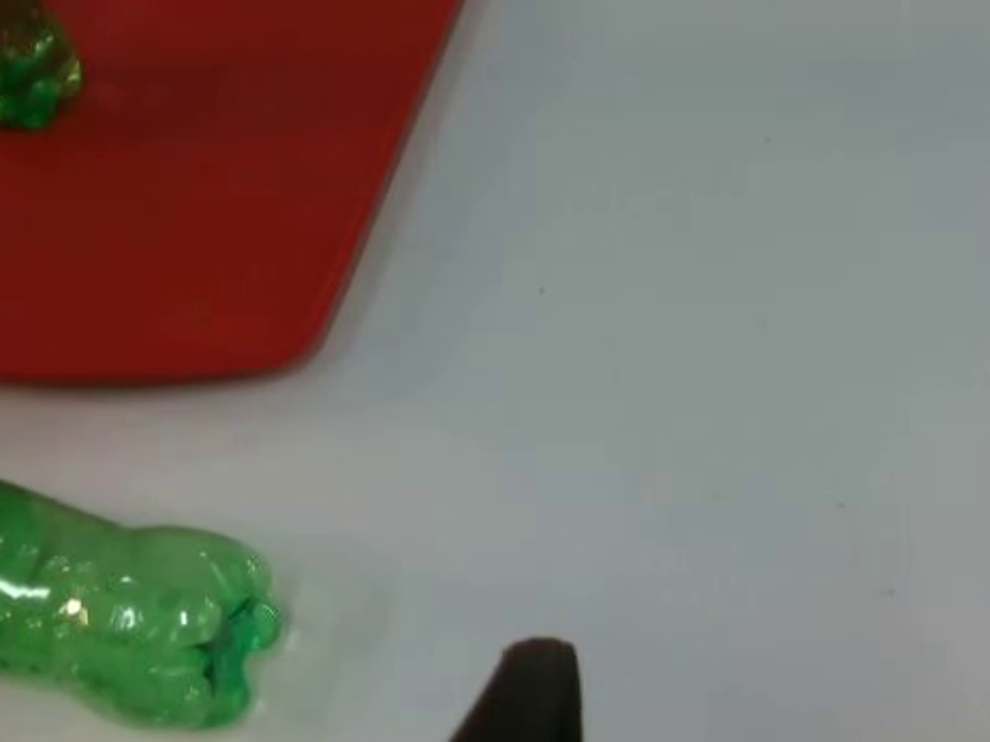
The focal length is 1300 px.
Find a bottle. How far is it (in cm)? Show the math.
Location: (142, 621)
Edge pixels: (82, 692), (123, 526)
Apparent size = sqrt((123 - 82)^2 + (692 - 526)^2) = 171 px
Physical size ≈ 5.0 cm
Distance = focal length * physical size / apparent size = 1300 * 5.0 / 171 = 38.0 cm
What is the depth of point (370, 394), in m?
0.500
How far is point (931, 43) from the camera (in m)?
0.623
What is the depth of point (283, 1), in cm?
66.2
